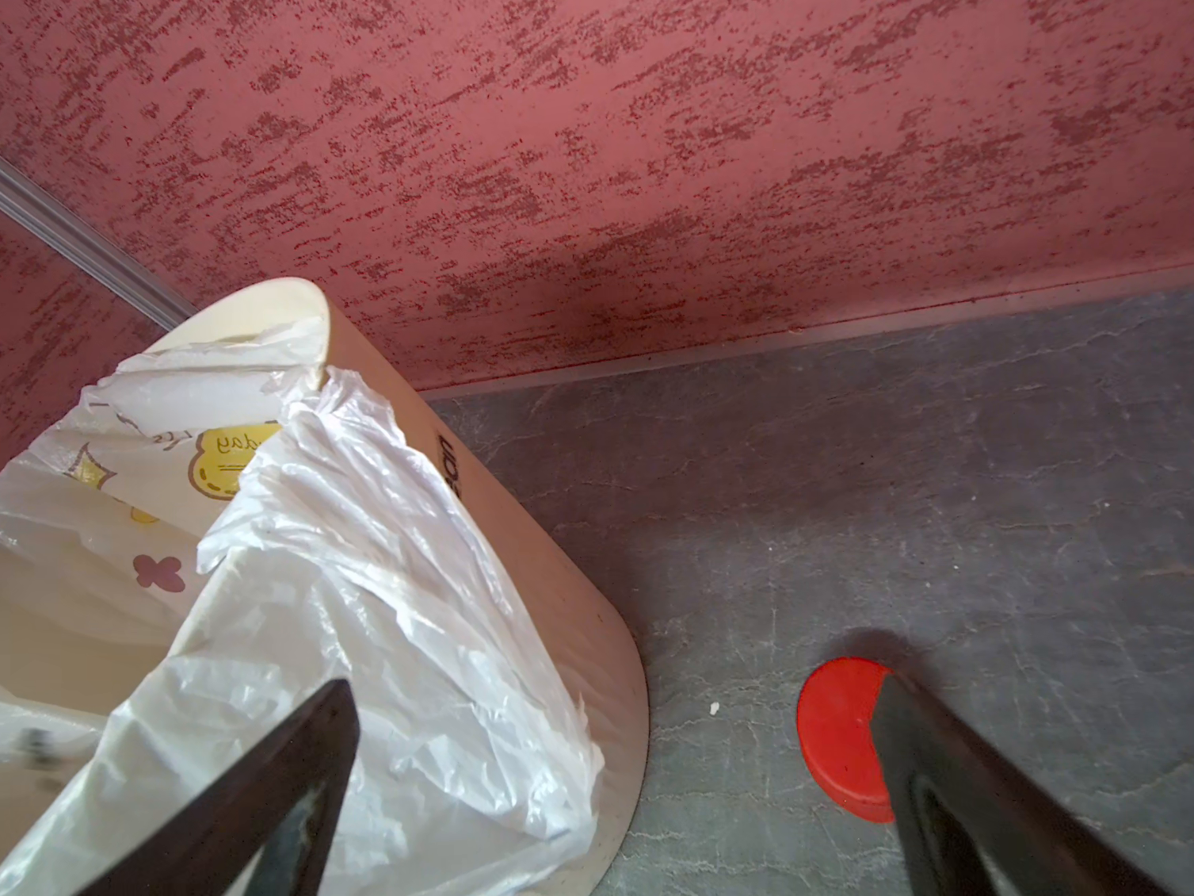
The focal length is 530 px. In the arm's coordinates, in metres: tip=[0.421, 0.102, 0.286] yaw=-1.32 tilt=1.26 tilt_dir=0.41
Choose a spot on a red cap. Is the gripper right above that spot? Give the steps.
Red cap: pixel (837, 699)
Going straight down, the gripper lands at: (859, 871)
Offset right in the picture ≈ 0.013 m, after correcting for the viewing angle (in raw pixels, the point is left of the landing spot)
Offset up in the picture ≈ 0.065 m
Picture right, in the arm's axes = (cos(yaw), sin(yaw)) = (cos(-1.32), sin(-1.32)) = (0.248, -0.969)
Picture up, in the arm's axes = (-sin(yaw), cos(yaw)) = (0.969, 0.248)
Move = offset right × picture right + offset up × picture up = 0.013 × (0.248, -0.969) + 0.065 × (0.969, 0.248) = (0.066, 0.004) m
Goal = tip + move = (0.421, 0.102) + (0.066, 0.004) = (0.487, 0.106) m
Length of the move = √(0.066² + 0.004²) = 0.066 m
Lined up (within 0.02 m)? 0.066 ≥ 0.02, so no
